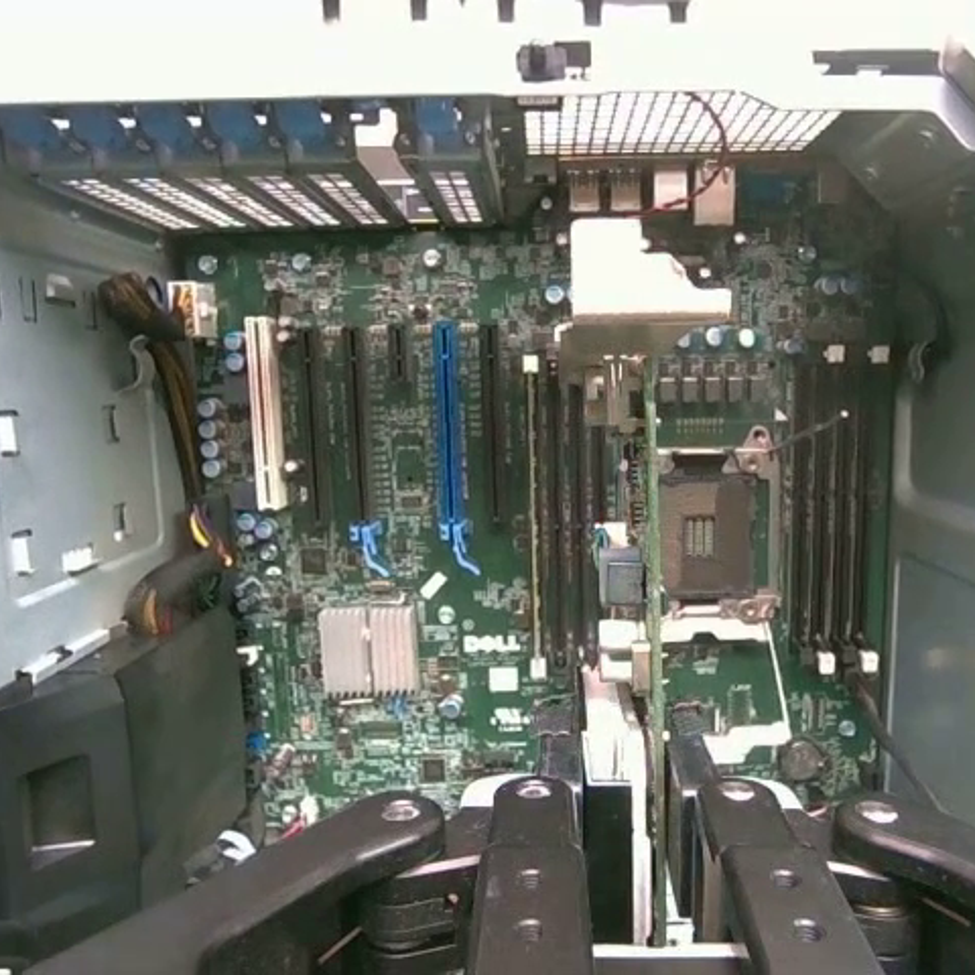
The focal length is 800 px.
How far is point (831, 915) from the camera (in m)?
0.08
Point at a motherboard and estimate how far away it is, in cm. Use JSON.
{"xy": [433, 482], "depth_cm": 37.1}
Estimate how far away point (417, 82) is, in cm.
20.9
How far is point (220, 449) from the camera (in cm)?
36.3
